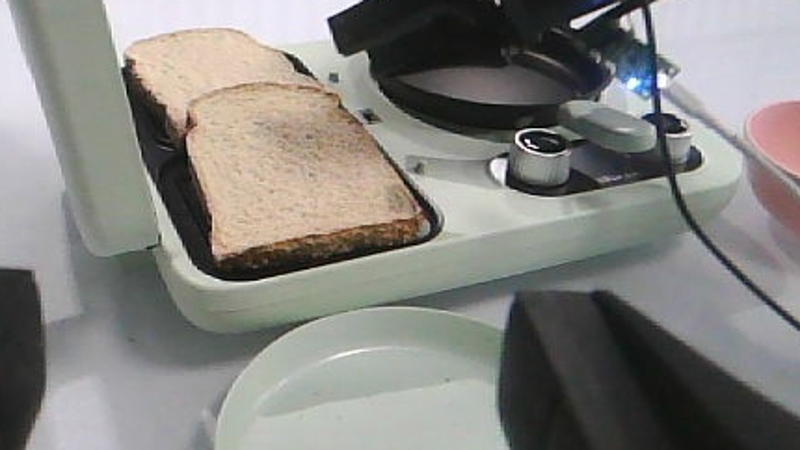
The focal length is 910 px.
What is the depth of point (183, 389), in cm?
44.7
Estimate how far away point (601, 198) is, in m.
0.50
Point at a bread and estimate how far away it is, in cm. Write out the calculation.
Location: (300, 186)
Opposite edges: (197, 189), (380, 152)
Size in the image = √((380 − 197)² + (189 − 152)²) = 187 px
True size ≈ 10.5 cm
Distance from the camera = focal length × true size / size in the image = 910 × 10.5 / 187 = 51.1 cm
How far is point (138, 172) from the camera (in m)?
0.37
